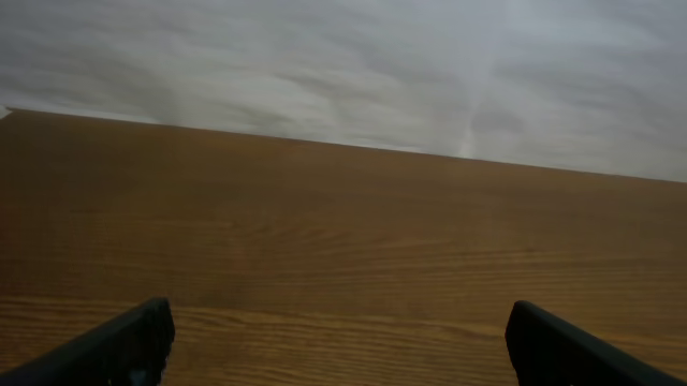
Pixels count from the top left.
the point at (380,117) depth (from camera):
614mm
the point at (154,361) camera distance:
90mm
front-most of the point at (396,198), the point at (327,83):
the point at (396,198)
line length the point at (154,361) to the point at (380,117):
568mm
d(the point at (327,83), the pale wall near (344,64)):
39mm
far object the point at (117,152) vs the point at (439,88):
the point at (439,88)
